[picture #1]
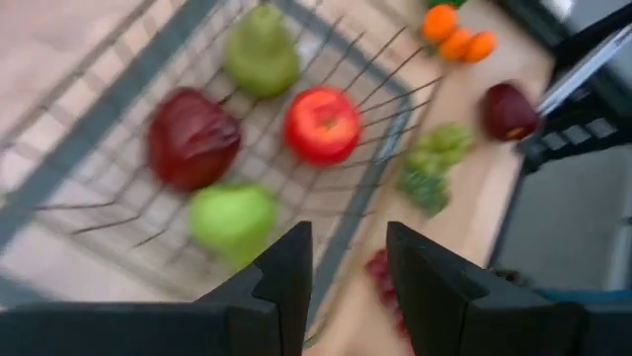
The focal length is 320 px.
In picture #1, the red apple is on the right.
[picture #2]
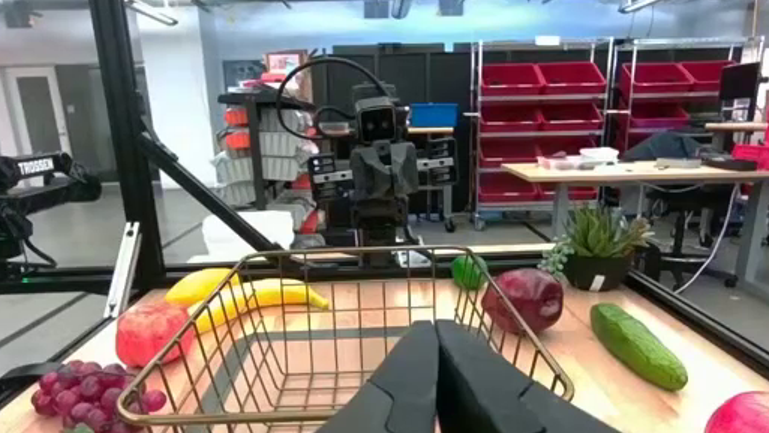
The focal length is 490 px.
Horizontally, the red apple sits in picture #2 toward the right.
